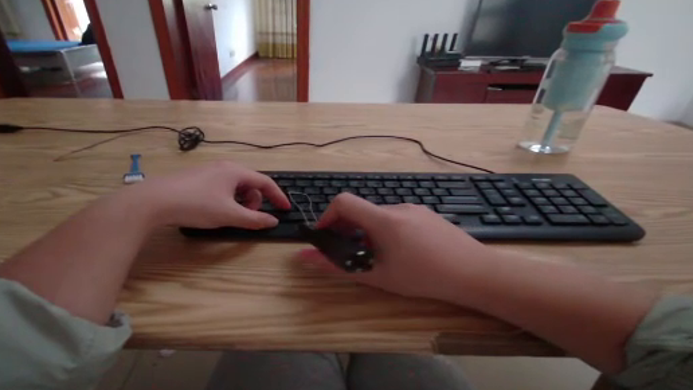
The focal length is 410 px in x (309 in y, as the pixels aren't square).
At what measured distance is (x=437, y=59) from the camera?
2.464 m

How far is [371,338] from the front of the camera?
0.270m

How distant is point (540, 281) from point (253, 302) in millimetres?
188

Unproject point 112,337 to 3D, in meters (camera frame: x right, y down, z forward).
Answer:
(-0.137, 0.109, 0.224)

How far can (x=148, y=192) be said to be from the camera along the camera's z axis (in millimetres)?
289

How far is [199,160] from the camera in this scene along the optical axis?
55.1 cm

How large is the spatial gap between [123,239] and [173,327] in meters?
0.087

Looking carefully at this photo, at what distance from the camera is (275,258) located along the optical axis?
34.3cm

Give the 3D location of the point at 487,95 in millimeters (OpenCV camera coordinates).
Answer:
(780, -728, 2466)

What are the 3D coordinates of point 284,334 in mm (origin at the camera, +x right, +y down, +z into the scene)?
(-42, 123, 268)

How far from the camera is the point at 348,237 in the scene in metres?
0.286

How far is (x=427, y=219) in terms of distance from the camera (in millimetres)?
285

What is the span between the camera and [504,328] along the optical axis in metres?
0.271

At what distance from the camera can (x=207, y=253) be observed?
0.345 meters
